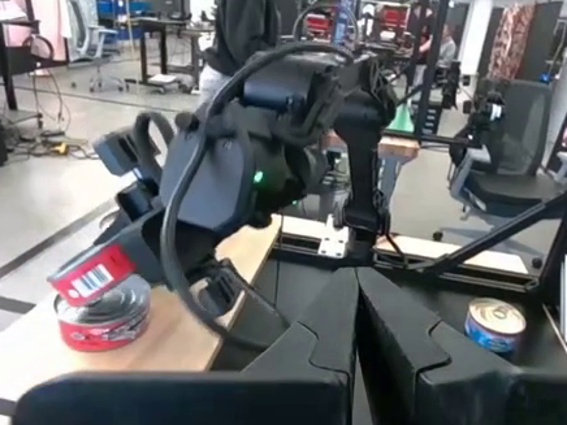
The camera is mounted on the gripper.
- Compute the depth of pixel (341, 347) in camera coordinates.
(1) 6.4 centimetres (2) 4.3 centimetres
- (1) 6.4 centimetres
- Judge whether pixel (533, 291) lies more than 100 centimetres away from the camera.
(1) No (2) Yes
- (1) No
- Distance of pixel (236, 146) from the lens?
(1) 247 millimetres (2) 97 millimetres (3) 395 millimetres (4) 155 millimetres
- (1) 247 millimetres
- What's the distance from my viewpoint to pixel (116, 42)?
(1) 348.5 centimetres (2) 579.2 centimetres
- (2) 579.2 centimetres
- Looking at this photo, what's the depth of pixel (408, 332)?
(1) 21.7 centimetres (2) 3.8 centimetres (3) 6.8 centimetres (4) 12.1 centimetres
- (3) 6.8 centimetres
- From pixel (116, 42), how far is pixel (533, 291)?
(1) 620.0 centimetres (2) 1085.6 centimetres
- (1) 620.0 centimetres
